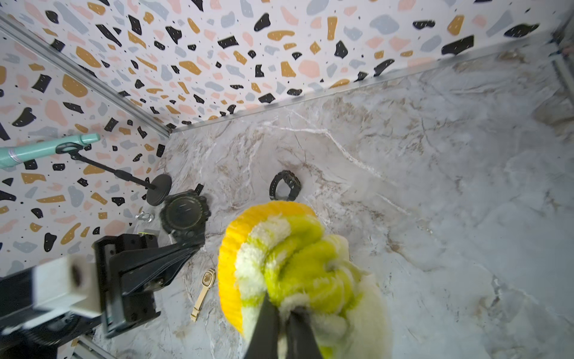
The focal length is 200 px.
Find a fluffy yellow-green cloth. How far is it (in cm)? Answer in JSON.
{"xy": [291, 262], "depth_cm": 8.5}
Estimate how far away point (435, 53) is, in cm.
47.2
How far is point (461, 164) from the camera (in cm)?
36.6
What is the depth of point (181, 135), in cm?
83.9
